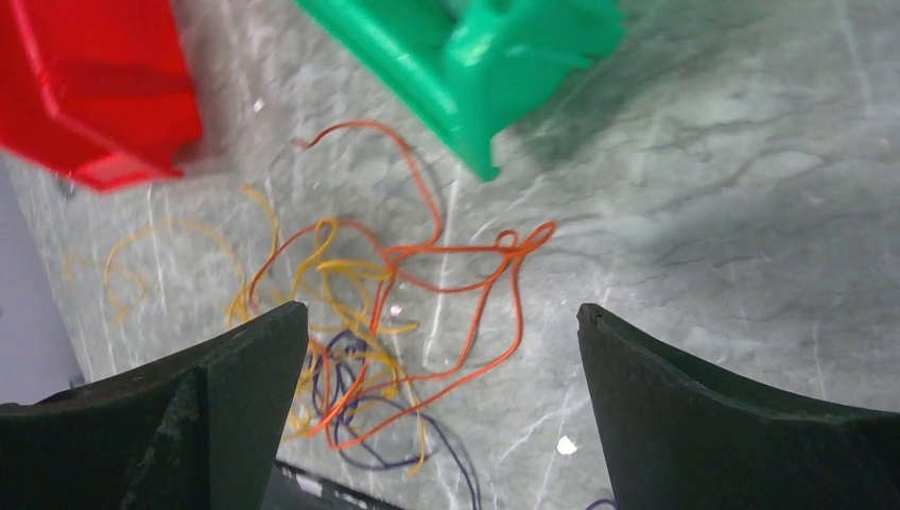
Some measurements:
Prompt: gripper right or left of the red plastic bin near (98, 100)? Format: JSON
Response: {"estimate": "right"}

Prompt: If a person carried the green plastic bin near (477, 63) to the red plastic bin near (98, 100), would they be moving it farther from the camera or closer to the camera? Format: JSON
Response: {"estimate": "farther"}

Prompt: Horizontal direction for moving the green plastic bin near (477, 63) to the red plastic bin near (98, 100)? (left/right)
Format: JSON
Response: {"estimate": "left"}

